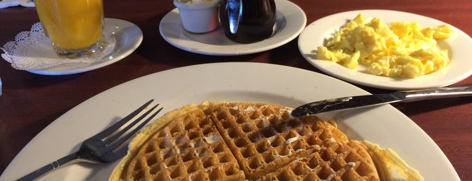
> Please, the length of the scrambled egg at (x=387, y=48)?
0.114 m.
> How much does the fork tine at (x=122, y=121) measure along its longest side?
0.050 m.
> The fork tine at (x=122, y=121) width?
0.004 m.
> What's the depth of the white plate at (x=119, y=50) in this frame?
0.480 m.
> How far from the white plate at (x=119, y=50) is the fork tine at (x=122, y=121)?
0.123 m.
